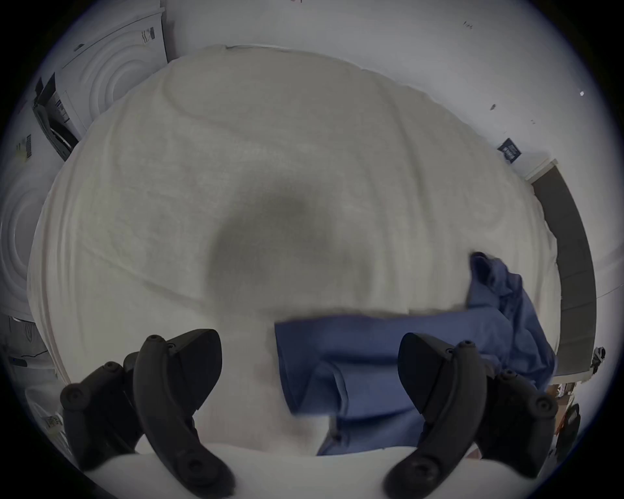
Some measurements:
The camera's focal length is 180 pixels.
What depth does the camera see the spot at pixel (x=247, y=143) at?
Around 0.195 m.
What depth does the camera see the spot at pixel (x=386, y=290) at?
Around 0.169 m.
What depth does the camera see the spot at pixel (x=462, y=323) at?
Around 0.169 m.
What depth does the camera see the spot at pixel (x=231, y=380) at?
Around 0.122 m.
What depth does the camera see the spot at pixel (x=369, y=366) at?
Around 0.141 m.
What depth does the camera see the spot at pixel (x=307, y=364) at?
Around 0.136 m.
